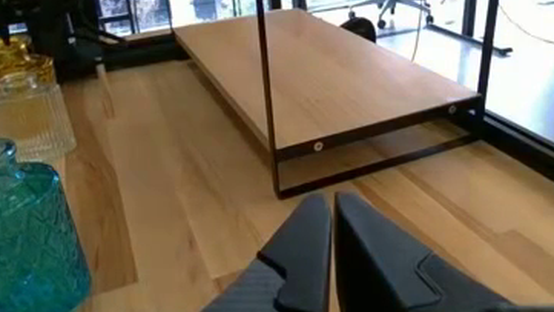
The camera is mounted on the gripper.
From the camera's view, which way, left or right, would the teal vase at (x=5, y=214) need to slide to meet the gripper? right
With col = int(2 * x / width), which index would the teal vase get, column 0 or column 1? column 0
